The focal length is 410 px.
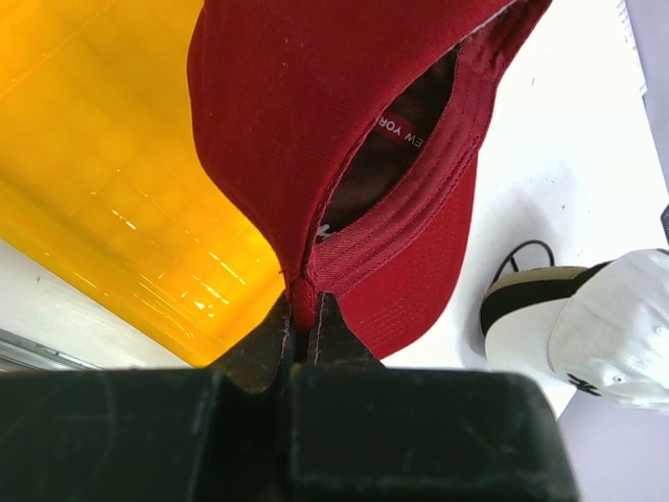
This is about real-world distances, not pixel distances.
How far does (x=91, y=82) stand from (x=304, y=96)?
0.25m

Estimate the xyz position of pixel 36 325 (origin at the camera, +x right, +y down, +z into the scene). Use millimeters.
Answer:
(-228, 55, 318)

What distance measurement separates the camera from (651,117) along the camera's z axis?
0.68 metres

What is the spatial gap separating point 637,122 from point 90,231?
2.560ft

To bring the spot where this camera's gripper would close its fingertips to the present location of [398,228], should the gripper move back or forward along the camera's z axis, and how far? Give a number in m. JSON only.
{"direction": "forward", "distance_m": 0.054}

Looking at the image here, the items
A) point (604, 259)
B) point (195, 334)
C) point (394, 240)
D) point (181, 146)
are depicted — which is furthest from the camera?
point (604, 259)

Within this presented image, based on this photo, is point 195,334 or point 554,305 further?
point 554,305

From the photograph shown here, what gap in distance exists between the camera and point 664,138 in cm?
69.9

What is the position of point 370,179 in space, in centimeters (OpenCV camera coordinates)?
(2.1, -3.7, 20.1)

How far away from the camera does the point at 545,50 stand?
0.50 m

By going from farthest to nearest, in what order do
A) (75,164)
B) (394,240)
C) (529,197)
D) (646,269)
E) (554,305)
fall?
(529,197) → (554,305) → (646,269) → (75,164) → (394,240)

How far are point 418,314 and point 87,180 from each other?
25.8cm

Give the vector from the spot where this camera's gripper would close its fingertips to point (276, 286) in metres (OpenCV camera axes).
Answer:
(-0.044, 0.014, 0.253)

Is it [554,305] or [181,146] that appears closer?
[181,146]

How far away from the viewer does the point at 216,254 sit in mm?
370

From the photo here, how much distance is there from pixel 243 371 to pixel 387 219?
137 mm

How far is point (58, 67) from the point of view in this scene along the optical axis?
0.28m

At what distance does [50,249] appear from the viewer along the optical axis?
25.7 cm

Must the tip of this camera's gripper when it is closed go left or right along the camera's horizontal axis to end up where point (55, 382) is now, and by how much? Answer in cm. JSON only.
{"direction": "left", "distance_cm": 1.7}

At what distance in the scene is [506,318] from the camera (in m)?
0.52

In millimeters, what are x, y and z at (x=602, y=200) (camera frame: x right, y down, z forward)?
(450, -89, 662)

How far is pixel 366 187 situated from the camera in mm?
199

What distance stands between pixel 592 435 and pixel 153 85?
3.132 feet

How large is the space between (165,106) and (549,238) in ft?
1.84

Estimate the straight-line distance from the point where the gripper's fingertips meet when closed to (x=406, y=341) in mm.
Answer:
117

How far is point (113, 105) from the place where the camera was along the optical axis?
0.983ft
